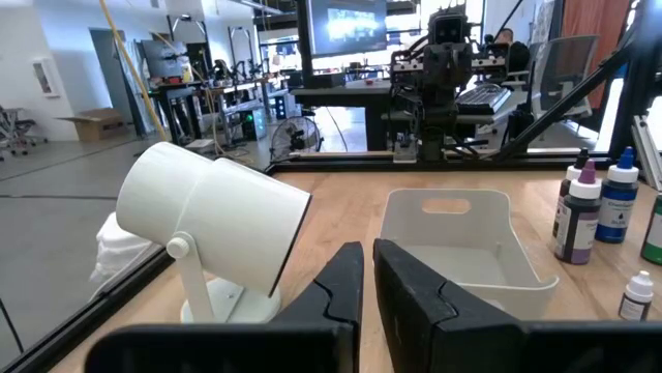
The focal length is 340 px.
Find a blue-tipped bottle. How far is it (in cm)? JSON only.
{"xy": [619, 184], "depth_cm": 39.7}
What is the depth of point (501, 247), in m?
0.40
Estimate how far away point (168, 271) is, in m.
0.45
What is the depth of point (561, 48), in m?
2.83
